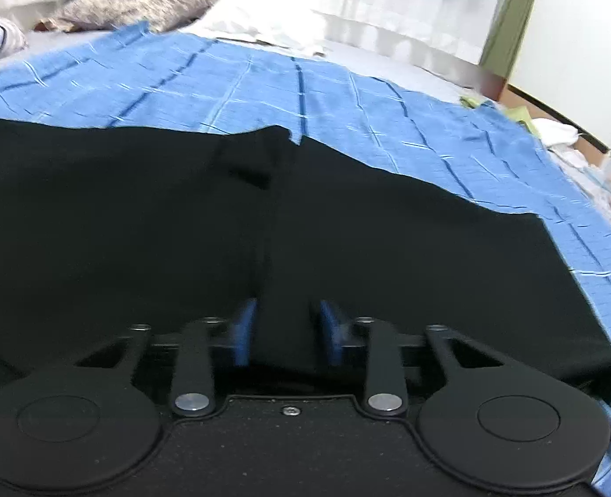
**Question:** How much farther than the black pants at x=116, y=222 is the blue blanket at x=213, y=81 from the camera?
**Answer:** 265 millimetres

**Question:** Camera-wise, pixel x=363, y=81 or pixel x=38, y=63, which is closer?
**Answer:** Pixel x=38, y=63

**Question:** Is it the case that pixel x=504, y=158 lies farther from the camera than pixel x=350, y=414?
**Answer:** Yep

**Question:** I'm wondering how far pixel x=161, y=20 is from the blue blanket at x=213, y=81.
**Answer:** 639 millimetres

**Question:** At what distance from the camera does pixel x=161, y=20 appear?
**Answer:** 767 millimetres

**Question:** How far does the camera sit from pixel x=193, y=62?
**Answer:** 484 millimetres

